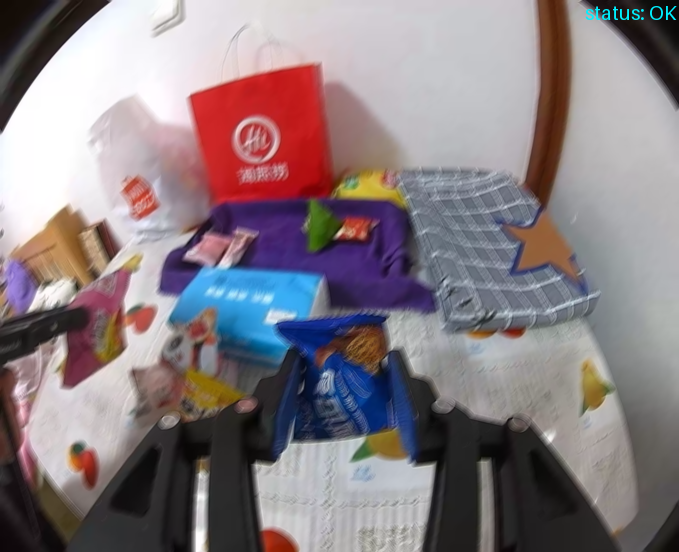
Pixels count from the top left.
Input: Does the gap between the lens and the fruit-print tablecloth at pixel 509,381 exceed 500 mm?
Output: No
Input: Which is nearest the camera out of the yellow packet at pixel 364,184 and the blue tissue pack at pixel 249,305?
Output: That would be the blue tissue pack.
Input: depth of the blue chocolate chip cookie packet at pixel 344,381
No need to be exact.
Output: 103 mm or so.
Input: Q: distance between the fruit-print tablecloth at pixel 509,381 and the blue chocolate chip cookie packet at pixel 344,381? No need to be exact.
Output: roughly 205 mm
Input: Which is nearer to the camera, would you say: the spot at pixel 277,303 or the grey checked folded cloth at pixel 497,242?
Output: The closer one is the spot at pixel 277,303.
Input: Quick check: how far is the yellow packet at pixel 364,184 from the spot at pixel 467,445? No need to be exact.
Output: Somewhere around 452 mm.
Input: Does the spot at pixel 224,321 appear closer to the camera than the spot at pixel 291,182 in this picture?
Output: Yes
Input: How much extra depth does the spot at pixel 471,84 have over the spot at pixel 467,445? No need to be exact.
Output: Around 292 mm deeper.
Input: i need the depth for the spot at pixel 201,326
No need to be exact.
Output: That's 191 mm.
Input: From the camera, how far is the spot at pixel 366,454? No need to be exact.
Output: I'd say 181 mm.
